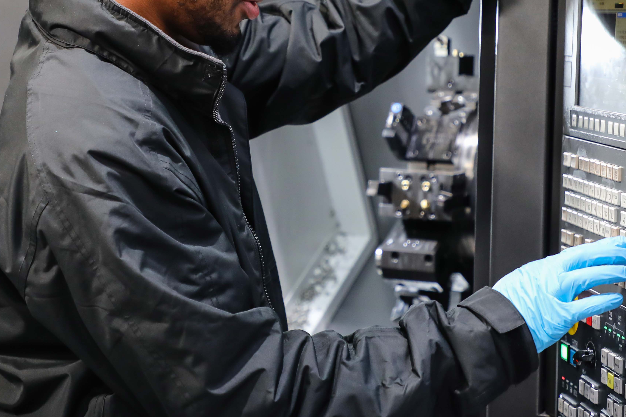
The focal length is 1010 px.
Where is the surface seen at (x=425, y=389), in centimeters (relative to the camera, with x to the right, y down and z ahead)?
(13, 21, 120)

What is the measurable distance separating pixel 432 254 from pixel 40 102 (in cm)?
140

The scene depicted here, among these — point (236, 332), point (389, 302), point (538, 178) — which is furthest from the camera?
point (389, 302)

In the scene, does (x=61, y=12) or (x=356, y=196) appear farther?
(x=356, y=196)

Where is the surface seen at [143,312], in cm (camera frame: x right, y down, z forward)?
(-19, 11, 112)

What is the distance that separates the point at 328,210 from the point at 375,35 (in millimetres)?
1875

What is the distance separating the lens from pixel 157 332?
1123 mm

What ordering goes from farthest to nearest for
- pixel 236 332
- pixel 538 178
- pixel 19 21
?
1. pixel 19 21
2. pixel 538 178
3. pixel 236 332

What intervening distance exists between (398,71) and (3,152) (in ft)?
2.58

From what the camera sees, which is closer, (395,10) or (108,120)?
(108,120)

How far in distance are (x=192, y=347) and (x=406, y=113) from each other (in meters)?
1.52

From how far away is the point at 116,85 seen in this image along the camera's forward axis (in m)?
1.21

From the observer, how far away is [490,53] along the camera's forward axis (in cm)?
161

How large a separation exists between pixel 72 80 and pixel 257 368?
41cm

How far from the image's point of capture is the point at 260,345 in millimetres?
1191

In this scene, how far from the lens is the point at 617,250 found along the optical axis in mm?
1272

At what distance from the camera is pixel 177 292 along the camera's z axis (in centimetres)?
113

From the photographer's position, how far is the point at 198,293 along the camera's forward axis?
3.81 ft

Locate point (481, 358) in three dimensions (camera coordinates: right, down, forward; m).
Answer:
(0.20, 0.18, 1.22)

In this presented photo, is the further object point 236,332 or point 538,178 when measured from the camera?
point 538,178

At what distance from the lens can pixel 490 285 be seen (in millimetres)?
1550

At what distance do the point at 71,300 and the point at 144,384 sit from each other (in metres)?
0.13

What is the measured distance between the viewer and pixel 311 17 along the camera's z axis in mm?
1716
